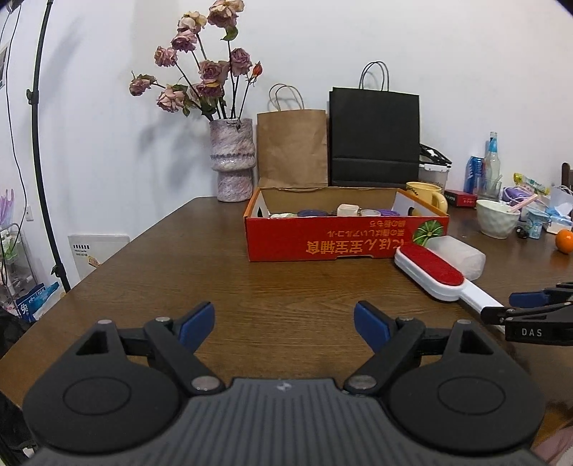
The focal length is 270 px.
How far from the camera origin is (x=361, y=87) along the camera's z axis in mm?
694

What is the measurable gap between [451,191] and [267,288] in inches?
29.04

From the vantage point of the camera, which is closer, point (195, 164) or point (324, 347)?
point (324, 347)

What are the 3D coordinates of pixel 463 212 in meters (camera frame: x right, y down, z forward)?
(0.515, -0.077, 0.649)

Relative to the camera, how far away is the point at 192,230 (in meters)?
0.539

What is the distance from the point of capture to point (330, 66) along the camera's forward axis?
68.9 centimetres

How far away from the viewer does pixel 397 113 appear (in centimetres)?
62.7

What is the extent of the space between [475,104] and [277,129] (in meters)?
0.704

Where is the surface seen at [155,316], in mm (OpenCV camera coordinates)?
(-151, 90, 277)

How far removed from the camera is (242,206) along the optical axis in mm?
715

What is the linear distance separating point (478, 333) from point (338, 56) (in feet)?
2.797

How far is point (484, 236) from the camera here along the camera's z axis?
0.486m

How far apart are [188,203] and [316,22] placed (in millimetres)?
707

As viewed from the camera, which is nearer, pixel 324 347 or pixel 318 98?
pixel 324 347

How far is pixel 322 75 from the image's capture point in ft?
2.305

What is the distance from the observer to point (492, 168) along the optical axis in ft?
2.269

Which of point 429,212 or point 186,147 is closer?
point 429,212
